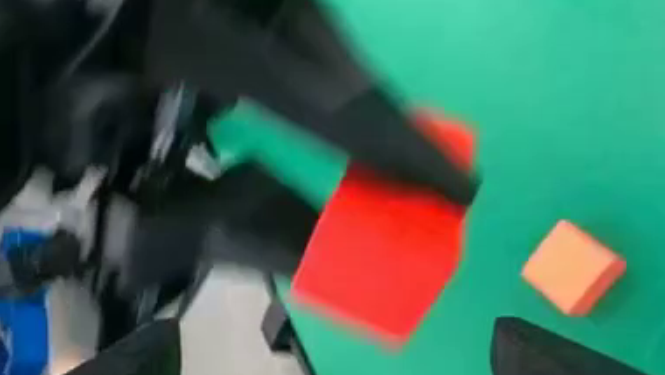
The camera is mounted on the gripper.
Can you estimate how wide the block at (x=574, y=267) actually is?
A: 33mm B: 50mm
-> A: 33mm
